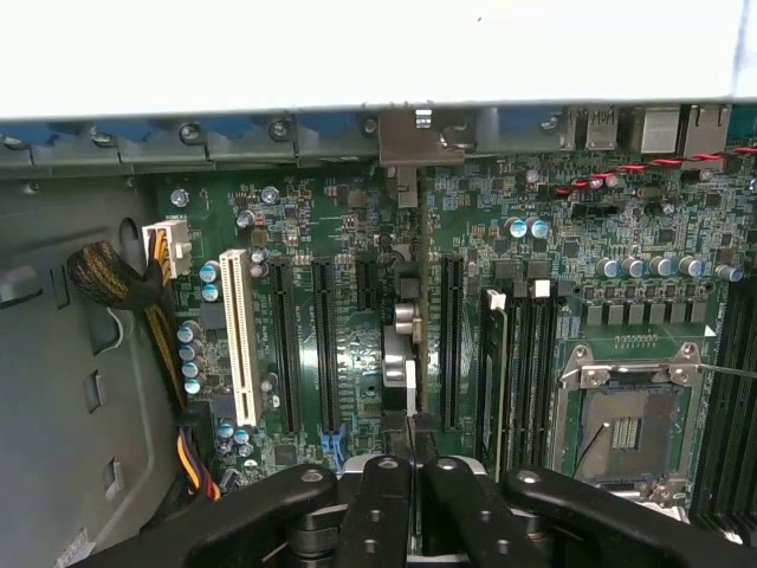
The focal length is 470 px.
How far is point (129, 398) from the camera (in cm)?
19.8
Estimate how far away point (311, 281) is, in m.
0.22
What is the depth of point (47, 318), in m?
0.15
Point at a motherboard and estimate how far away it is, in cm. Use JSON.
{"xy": [505, 304], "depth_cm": 21.9}
